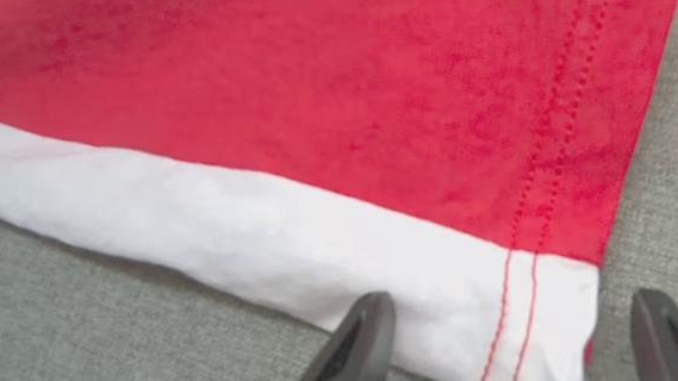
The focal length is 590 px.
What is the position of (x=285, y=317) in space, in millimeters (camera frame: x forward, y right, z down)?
(136, -12, 28)

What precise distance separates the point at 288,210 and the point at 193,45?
0.198 feet

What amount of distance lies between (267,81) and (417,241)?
0.062m

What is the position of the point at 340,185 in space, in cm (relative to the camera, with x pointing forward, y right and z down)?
(13.9, 0.1, -0.1)

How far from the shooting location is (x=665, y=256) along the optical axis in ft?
0.356

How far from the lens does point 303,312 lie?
0.131 m

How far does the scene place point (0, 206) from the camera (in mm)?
181

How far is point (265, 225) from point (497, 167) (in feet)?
0.171

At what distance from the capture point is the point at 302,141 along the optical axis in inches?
5.88

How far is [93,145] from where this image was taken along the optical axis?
17.7 centimetres

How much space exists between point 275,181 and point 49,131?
75mm

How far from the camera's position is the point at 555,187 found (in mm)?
113

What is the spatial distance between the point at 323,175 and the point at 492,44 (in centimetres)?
4.9

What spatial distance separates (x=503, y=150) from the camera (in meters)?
0.123

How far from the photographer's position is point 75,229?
16.5 cm

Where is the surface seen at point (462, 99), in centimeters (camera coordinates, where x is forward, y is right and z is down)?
(13.2, 2.7, -2.1)

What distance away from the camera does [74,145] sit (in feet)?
0.589

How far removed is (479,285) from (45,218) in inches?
4.55
